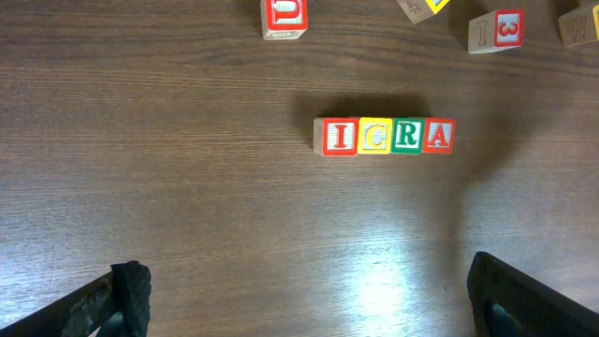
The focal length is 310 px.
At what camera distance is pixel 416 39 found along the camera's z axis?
0.910ft

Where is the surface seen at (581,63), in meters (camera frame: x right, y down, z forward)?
(0.302, -0.113, 0.323)

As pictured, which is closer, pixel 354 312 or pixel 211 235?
pixel 211 235

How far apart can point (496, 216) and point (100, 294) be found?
1.233 ft

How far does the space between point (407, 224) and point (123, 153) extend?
10.65 inches

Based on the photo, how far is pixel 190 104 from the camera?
0.804 ft

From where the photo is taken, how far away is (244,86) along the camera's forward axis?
252 mm

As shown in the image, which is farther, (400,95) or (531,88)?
(531,88)

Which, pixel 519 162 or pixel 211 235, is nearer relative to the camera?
pixel 211 235

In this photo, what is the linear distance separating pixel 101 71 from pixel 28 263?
0.16 meters

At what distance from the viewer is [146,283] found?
0.09m

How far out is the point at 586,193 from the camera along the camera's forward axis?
1.176 ft

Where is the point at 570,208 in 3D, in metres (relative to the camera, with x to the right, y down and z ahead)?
(0.322, 0.047, 0.358)

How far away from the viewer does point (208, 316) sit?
0.927ft

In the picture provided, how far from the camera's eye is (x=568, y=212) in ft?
1.18

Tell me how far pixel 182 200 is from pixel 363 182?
0.17m

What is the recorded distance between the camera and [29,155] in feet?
0.74

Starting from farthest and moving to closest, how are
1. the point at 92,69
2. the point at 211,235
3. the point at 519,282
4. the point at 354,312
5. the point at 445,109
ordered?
the point at 354,312
the point at 445,109
the point at 211,235
the point at 92,69
the point at 519,282

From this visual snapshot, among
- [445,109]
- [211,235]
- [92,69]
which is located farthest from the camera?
[445,109]

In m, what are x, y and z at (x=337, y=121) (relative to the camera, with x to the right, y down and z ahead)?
(0.030, -0.038, 0.244)

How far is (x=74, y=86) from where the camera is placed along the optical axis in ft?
0.74

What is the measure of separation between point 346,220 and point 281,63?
0.515 ft

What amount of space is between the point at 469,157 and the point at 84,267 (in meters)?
0.37
